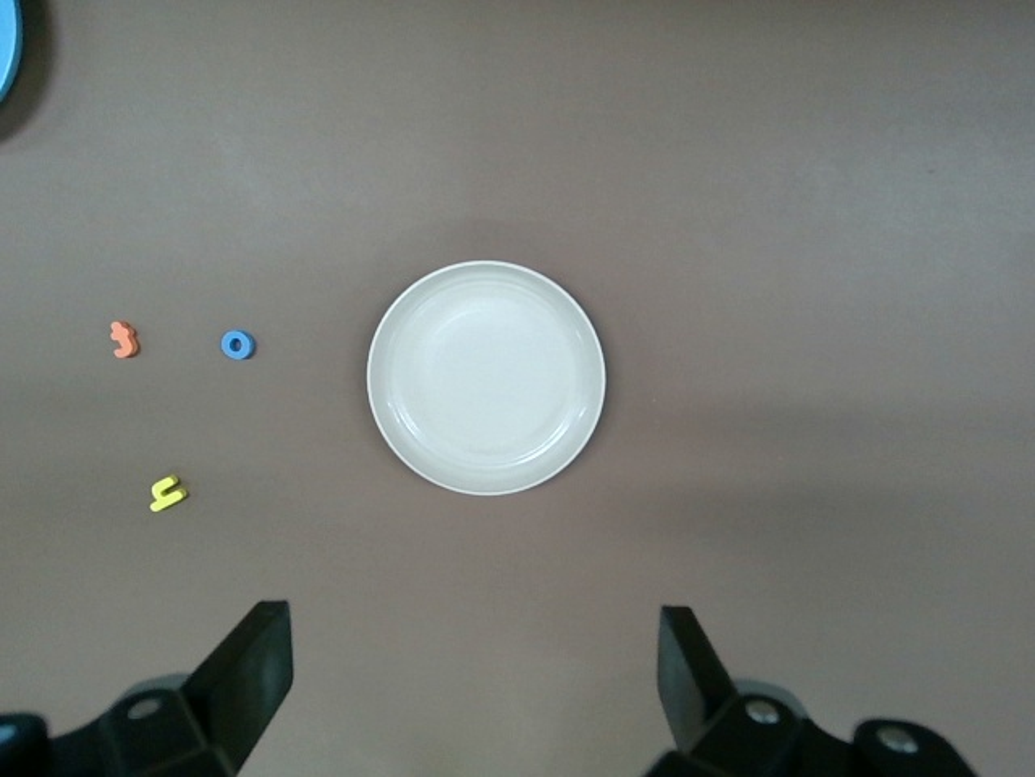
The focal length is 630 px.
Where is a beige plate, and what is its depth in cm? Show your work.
Pixel: (485, 377)
Opposite edges: (366, 377), (605, 377)
Size in pixels = 605 - 366 = 239 px
Physical size ≈ 20.0 cm
Distance from the camera = focal length × physical size / size in pixels = 630 × 20.0 / 239 = 52.7 cm
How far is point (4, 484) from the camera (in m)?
0.57
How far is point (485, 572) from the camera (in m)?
0.58
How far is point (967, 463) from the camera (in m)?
0.55
